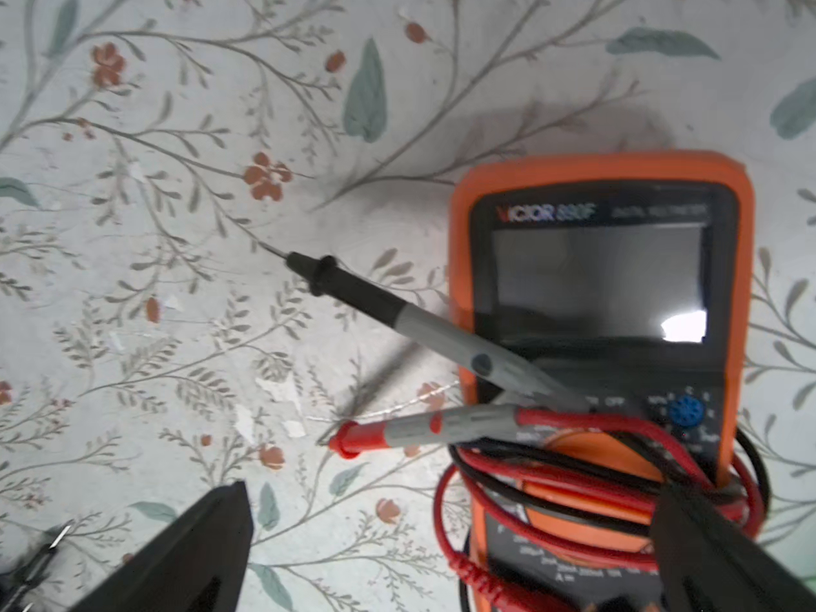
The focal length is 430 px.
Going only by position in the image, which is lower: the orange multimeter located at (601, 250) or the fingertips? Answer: The fingertips are lower in the image.
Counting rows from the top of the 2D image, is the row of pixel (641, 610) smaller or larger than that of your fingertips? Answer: The row number is larger for pixel (641, 610).
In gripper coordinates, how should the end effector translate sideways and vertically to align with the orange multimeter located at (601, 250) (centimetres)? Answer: Aligning the claw with the orange multimeter located at (601, 250) in the gripper's own frame takes 3.9 centimetres to the right and 3.7 centimetres up.
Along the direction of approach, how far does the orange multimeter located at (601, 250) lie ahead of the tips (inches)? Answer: The orange multimeter located at (601, 250) is 1.9 inches ahead.
